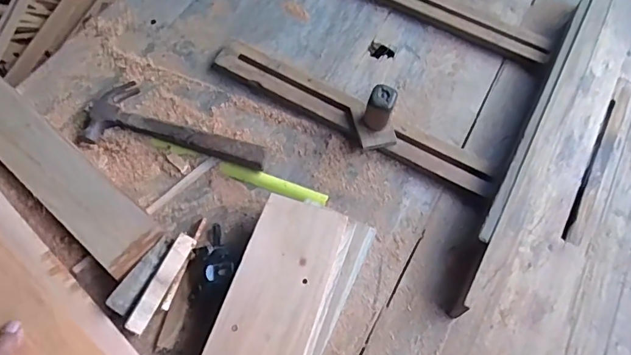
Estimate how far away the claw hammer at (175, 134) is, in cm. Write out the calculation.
Edge pixels: (88, 120), (264, 148)
Real size across the line of sight ~ 25.4 cm
Size in the image = sqrt((264 - 88)**2 + (148 - 120)**2) = 178 px
Focal length ~ 470 px
Depth = focal length * real size / size in the image = 470 * 25.4 / 178 = 67.1 cm
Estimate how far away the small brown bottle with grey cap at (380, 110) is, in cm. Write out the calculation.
Edge pixels: (388, 85), (371, 130)
Real size across the line of sight ~ 6.5 cm
Size in the image = sqrt((388 - 371)**2 + (130 - 85)**2) = 48 px
Depth = focal length * real size / size in the image = 470 * 6.5 / 48 = 63.6 cm
